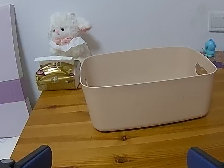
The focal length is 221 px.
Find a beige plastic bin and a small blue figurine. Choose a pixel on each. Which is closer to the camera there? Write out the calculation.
Beige plastic bin: at (146, 92), depth ≈ 40.7 cm
Small blue figurine: at (210, 47), depth ≈ 79.6 cm
Comparison: 40.7 < 79.6
Closer: beige plastic bin
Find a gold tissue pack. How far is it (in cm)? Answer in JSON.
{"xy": [56, 75], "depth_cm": 65.4}
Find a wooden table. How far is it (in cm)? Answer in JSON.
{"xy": [149, 153], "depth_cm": 40.2}
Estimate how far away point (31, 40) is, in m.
0.806
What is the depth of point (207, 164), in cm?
10.3
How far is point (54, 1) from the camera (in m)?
0.745
